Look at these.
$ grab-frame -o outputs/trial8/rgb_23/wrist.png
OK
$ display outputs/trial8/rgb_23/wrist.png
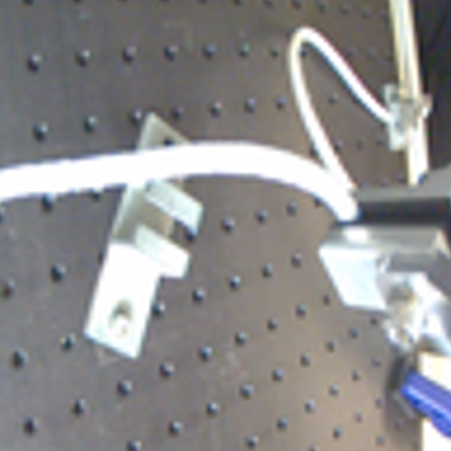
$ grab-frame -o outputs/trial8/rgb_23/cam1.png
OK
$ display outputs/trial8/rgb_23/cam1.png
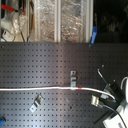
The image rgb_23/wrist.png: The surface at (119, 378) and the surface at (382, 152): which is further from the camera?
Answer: the surface at (382, 152)
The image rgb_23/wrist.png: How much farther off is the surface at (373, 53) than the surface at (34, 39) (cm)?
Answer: 14.8 cm
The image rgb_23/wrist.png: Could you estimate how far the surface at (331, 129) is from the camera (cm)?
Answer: 33.1 cm
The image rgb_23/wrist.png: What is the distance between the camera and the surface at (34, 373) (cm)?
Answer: 21.3 cm
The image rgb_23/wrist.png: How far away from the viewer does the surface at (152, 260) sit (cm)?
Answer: 22.2 cm
